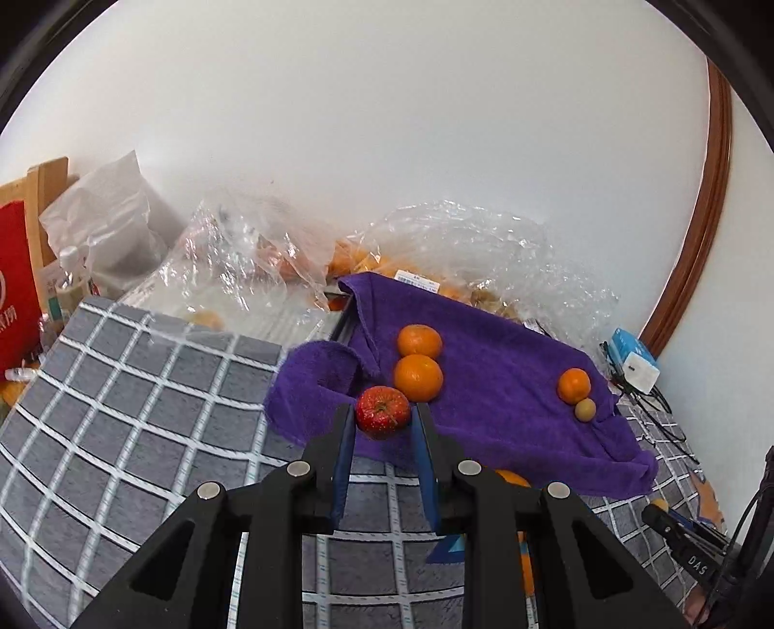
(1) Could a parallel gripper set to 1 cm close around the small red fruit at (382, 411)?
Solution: No.
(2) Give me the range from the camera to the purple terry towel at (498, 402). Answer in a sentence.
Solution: The purple terry towel at (498, 402) appears at a camera distance of 26.0 cm.
